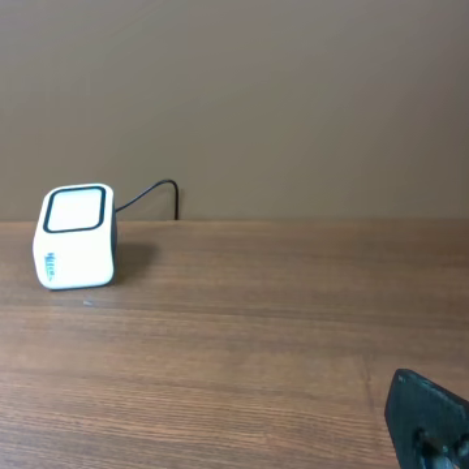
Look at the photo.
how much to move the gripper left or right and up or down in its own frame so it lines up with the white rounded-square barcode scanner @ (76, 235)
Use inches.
The alignment correction needed for the white rounded-square barcode scanner @ (76, 235) in the gripper's own frame is 4.9 in to the left and 5.2 in down.

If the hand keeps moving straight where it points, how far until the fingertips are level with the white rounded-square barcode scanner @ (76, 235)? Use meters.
0.366 m or so.

